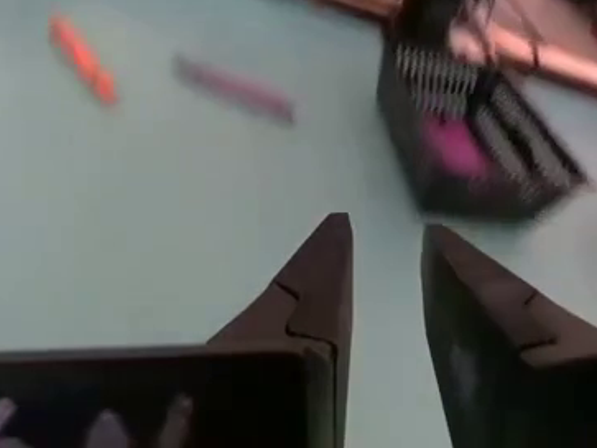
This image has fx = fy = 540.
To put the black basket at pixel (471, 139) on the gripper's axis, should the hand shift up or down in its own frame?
down

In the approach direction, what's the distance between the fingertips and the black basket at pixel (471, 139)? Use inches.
12.3 in

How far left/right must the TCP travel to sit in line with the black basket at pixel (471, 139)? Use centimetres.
9.2 cm to the right

